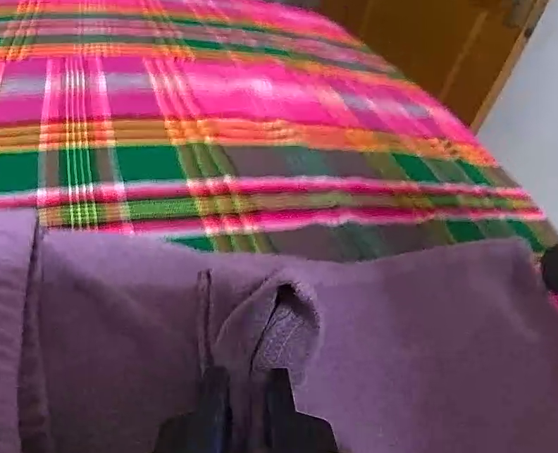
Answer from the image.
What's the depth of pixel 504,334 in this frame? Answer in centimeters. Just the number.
17.3
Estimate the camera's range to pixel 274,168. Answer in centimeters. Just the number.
25.9
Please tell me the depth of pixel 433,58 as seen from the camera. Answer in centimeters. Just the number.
116.4
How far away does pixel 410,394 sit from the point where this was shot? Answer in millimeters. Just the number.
142
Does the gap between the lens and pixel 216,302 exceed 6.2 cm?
Yes
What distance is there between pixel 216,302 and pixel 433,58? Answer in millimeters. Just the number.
1249
